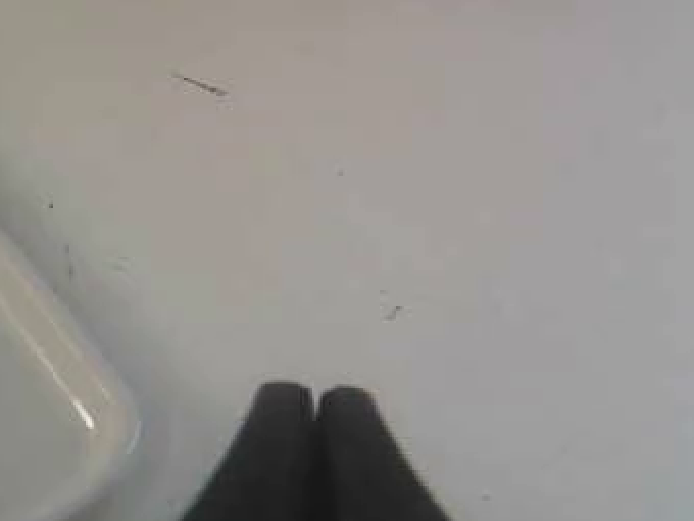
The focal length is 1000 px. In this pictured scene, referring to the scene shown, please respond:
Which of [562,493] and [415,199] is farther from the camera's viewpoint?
[415,199]

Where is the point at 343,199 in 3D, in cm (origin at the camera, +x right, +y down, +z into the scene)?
(-0.1, -2.4, 38.5)

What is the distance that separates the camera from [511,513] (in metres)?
0.28

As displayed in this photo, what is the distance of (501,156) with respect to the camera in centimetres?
39.2

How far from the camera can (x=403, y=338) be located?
1.075 feet

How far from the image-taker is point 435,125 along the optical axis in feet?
1.35

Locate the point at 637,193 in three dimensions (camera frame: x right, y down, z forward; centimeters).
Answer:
(10.4, -2.4, 36.5)

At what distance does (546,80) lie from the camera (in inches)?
16.83

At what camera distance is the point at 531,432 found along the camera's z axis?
0.966 ft

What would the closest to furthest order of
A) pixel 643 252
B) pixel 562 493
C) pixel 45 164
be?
pixel 562 493 → pixel 643 252 → pixel 45 164

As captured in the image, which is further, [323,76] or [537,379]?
[323,76]

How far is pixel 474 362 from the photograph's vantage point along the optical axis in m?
0.32

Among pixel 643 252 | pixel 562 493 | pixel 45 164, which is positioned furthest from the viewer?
pixel 45 164

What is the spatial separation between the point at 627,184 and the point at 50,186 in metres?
0.23

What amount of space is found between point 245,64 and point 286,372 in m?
0.20

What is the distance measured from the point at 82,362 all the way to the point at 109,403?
20 mm

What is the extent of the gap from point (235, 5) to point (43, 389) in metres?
0.26

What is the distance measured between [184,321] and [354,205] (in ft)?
0.26

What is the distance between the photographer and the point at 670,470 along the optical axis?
0.919 ft

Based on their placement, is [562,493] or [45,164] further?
[45,164]

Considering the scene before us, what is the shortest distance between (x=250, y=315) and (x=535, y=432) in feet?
0.34

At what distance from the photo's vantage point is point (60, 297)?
1.186 ft

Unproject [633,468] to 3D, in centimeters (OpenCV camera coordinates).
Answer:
(7.7, 5.6, 28.2)
